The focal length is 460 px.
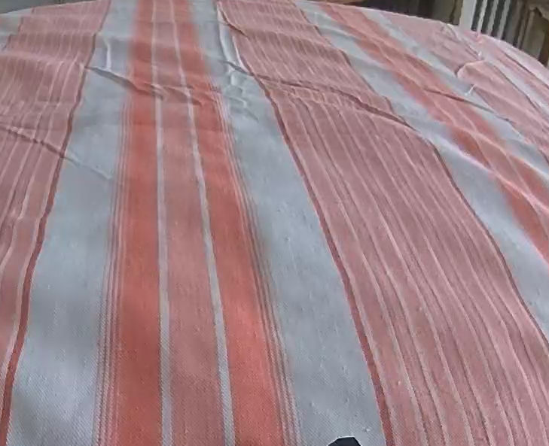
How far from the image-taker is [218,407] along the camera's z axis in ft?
0.404

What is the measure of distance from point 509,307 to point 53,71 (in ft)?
0.987

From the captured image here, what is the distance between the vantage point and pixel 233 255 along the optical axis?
0.168 m

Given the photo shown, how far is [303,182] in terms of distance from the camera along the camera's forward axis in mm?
209

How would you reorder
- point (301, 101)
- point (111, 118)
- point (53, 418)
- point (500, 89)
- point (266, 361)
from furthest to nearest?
point (500, 89) → point (301, 101) → point (111, 118) → point (266, 361) → point (53, 418)

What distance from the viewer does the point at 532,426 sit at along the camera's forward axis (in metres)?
0.132

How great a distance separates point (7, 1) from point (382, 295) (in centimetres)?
291.0

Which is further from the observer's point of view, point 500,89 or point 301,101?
point 500,89

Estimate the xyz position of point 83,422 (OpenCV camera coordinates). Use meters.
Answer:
(-0.052, 0.055, 0.112)

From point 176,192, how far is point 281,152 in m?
0.060

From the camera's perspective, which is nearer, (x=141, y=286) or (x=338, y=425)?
(x=338, y=425)

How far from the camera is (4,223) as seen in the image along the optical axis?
16.9 cm

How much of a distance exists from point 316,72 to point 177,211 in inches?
7.02

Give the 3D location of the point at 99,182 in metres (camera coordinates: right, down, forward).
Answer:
(-0.075, -0.019, 0.193)

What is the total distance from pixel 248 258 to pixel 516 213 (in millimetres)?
149

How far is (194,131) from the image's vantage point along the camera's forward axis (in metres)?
0.232

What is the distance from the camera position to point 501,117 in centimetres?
31.9

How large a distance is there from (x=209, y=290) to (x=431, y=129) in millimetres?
186

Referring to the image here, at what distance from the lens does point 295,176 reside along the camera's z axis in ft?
0.693

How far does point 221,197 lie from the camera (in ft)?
0.633

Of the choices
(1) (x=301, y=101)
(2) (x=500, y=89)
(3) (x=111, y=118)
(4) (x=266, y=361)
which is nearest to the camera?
(4) (x=266, y=361)

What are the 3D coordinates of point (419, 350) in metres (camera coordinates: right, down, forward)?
(0.050, 0.040, 0.148)
